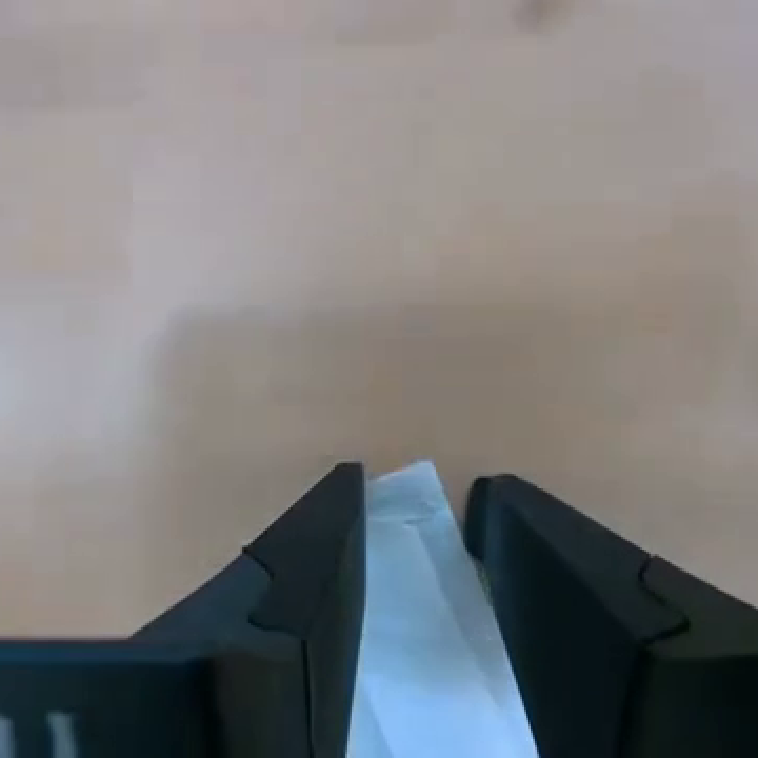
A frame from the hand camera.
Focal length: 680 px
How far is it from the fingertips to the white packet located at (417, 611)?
2 cm

